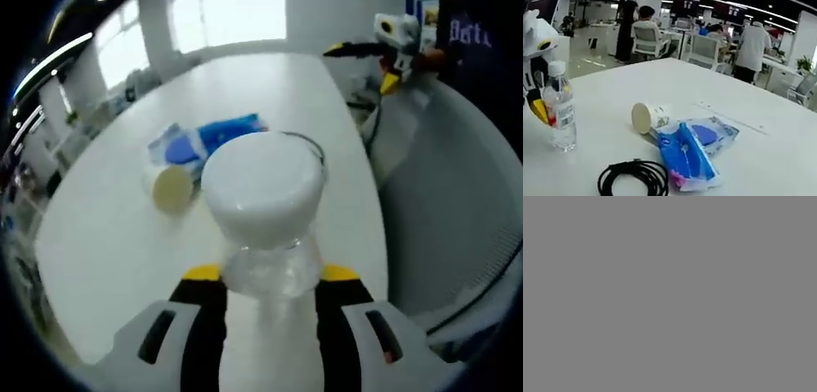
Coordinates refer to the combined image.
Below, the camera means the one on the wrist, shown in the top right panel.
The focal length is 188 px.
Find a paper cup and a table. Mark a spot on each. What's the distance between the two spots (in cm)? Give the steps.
Paper cup: at (647, 118), depth ≈ 41.7 cm
Table: at (812, 179), depth ≈ 38.1 cm
Difference across the image ≈ 45.9 cm
Depth difference = 41.7 - 38.1 = 3.6 cm
Distance = sqrt(difference across the image^2 + depth difference^2) = sqrt(45.9^2 + 3.6^2) = 46.0 cm
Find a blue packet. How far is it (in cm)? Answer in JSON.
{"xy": [685, 153], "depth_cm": 35.3}
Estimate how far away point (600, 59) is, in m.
3.90
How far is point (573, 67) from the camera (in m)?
3.15
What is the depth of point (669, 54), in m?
3.37
